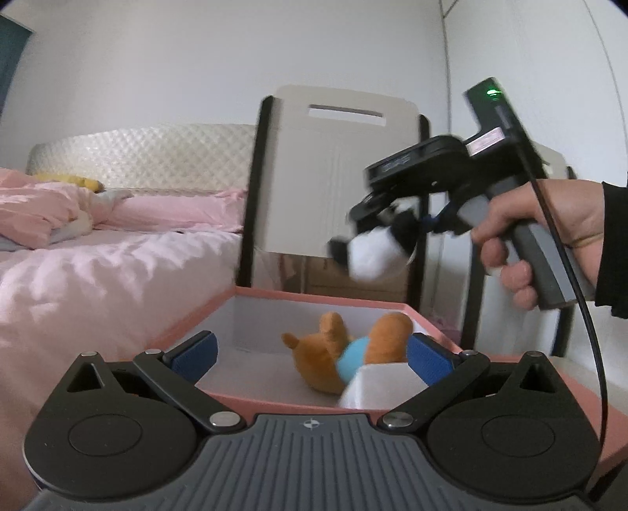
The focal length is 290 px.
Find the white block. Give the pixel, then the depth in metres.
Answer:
(377, 387), 0.191 metres

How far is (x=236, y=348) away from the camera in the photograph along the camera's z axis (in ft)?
1.590

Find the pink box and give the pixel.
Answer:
[275,401]

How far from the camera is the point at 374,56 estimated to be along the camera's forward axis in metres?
1.269

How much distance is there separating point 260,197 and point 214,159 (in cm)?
85.1

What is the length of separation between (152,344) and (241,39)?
1680 millimetres

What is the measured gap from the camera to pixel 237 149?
1.210 m

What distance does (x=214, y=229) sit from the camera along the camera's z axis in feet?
2.848

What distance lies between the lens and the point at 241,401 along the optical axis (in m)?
0.168

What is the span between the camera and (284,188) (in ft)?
1.692

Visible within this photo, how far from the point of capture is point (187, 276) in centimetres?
36.1

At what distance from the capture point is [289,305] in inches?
19.37

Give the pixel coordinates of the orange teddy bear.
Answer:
[345,354]

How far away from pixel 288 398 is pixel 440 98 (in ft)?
5.249

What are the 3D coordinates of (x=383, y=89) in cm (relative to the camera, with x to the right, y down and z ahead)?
(36.9, -89.9, 129.7)

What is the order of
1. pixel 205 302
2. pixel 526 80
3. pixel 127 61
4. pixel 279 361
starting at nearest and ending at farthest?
pixel 205 302, pixel 279 361, pixel 526 80, pixel 127 61

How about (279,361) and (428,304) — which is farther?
(428,304)

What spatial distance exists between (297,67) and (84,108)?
1370mm

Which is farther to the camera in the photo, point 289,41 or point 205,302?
point 289,41

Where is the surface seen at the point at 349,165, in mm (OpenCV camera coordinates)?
(67, -179, 514)
